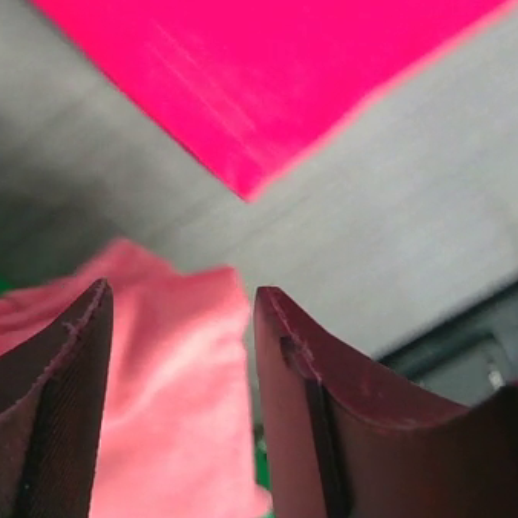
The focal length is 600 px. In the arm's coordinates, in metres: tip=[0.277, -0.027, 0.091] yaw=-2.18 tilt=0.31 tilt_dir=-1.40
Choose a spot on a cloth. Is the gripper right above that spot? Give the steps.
Cloth: at (173, 483)
Where the gripper would land: (136, 129)
Offset right in the picture ≈ -0.006 m (measured in the arm's xy plane; from this camera angle, the point appears right of the landing spot)
Offset up in the picture ≈ -0.081 m
Picture right, in the arm's axes = (cos(yaw), sin(yaw)) = (cos(-2.18), sin(-2.18)) = (-0.572, -0.820)
Picture up, in the arm's axes = (-sin(yaw), cos(yaw)) = (0.820, -0.572)
Move = offset right · picture right + offset up · picture up = -0.006 · (-0.572, -0.820) + (-0.081) · (0.820, -0.572) = (-0.063, 0.051) m
Target = tip + move = (0.277, -0.027) + (-0.063, 0.051) = (0.214, 0.024) m
Distance to move = √((-0.063)² + 0.051²) = 0.081 m
Lined up (within 0.02 m)? 0.081 ≥ 0.02, so no
